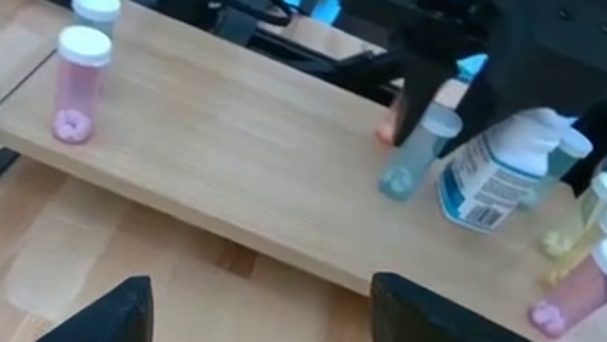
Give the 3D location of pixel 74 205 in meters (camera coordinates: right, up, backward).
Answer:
(-0.139, -0.021, -0.331)

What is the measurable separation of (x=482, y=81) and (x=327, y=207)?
0.116 metres

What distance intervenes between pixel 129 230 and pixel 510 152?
0.235m

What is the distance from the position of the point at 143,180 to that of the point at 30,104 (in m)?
0.082

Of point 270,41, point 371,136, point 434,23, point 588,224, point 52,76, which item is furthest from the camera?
point 270,41

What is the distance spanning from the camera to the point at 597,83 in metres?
0.257

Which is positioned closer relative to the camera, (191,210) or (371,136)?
(191,210)

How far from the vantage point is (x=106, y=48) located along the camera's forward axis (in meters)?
0.280

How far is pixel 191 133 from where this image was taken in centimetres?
35.7

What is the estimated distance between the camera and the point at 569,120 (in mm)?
374

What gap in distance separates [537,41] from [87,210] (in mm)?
250

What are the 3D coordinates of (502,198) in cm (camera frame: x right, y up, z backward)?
(12.2, -1.8, -38.2)

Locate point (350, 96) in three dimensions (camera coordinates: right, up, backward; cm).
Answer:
(3.5, 5.8, -46.7)

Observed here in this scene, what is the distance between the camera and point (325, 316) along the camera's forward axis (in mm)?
351

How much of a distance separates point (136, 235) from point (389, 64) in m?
0.260

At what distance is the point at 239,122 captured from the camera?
0.384 m

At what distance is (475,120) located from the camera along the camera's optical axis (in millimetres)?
360

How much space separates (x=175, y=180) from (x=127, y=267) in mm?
57

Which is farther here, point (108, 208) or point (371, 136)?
point (371, 136)

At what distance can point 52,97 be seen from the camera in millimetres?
324

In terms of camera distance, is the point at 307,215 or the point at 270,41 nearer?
the point at 307,215

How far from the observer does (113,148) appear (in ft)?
1.041

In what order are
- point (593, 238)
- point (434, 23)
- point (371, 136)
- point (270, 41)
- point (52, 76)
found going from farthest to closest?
point (270, 41) > point (371, 136) > point (593, 238) > point (52, 76) > point (434, 23)
